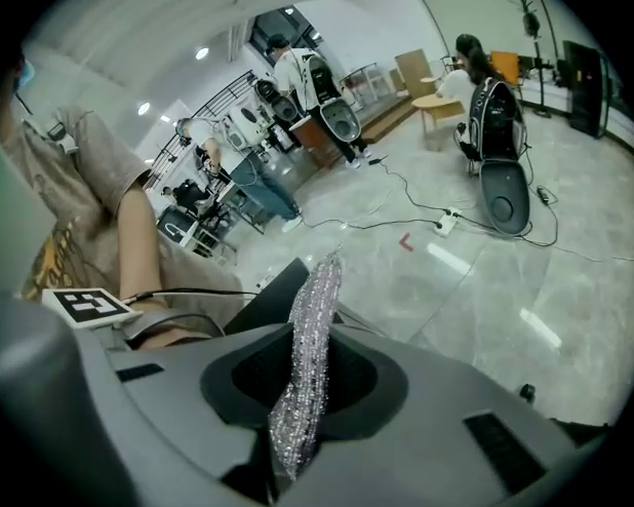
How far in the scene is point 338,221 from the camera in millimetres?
1431

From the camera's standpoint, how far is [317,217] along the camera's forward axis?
1652 mm

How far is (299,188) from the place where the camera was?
91.47 inches

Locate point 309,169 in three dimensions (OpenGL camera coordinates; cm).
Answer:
(-11.8, 134.8, -230.3)

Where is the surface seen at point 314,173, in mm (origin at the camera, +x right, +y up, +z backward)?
(-36, 1276, -2312)

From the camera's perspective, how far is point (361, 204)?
1.38 metres

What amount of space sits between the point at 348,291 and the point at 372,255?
309 millimetres

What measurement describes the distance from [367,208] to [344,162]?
1.17m

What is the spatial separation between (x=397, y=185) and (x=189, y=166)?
3.50 metres

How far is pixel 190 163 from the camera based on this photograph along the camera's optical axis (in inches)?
86.07

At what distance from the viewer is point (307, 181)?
231.0 cm

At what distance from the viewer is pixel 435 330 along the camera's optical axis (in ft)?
2.06

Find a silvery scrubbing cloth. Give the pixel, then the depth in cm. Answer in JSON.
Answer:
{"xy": [307, 349], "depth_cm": 7.8}

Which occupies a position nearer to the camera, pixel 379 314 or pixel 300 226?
pixel 379 314

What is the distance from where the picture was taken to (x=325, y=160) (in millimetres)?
2098

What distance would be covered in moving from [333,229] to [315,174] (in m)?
1.39

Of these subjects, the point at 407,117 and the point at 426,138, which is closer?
the point at 426,138

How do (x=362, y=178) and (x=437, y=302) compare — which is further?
(x=362, y=178)
